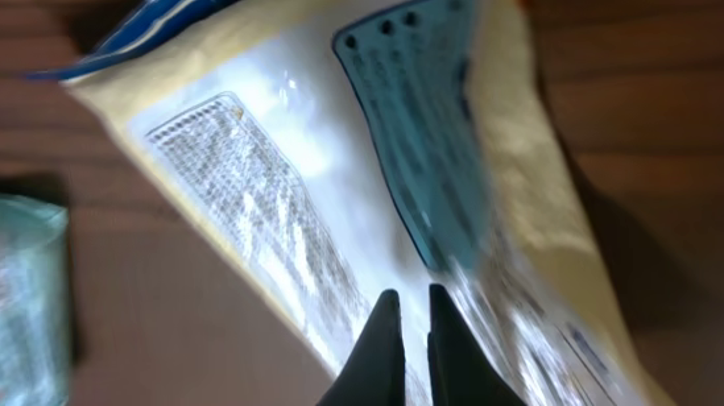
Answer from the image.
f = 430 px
the snack bag at (329, 121) left-right relation to gripper: left
camera depth of the snack bag at (329, 121): 13 centimetres
EE-frame vertical error the snack bag at (329, 121): 3 centimetres up
